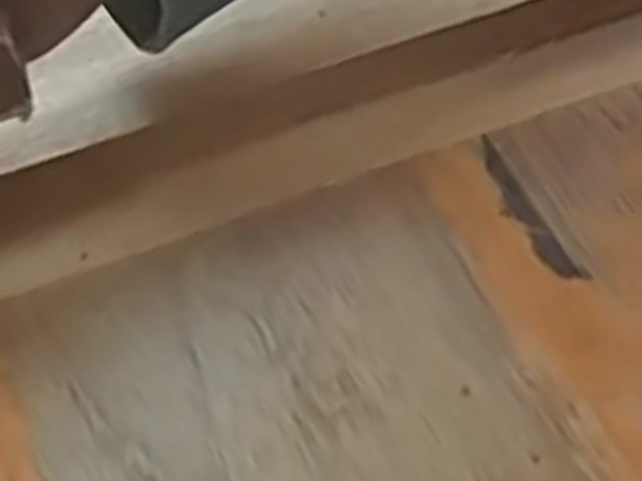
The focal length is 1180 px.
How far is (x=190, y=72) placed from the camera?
40.3cm

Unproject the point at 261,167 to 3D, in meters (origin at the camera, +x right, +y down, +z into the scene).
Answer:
(-0.020, -0.024, 0.386)

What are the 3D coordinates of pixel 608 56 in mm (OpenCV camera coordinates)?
(102, -65, 418)

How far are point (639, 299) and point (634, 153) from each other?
2.14 inches

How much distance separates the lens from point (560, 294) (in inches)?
14.09

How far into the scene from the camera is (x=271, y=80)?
40.2 cm

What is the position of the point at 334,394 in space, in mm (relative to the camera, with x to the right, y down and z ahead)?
(4, 43, 338)

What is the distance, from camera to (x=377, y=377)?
0.340 m

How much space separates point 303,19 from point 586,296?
142mm

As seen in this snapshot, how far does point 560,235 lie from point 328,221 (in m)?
0.072

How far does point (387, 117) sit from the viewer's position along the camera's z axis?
402 millimetres

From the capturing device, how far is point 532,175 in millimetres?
382

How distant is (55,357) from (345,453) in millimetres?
91

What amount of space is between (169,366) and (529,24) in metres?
0.181

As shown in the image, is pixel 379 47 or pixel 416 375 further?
pixel 379 47

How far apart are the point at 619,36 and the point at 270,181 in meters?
0.141

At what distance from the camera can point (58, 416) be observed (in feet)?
1.110

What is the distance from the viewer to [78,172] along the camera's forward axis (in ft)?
1.255

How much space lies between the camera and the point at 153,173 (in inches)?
15.13

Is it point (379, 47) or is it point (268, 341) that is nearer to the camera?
point (268, 341)
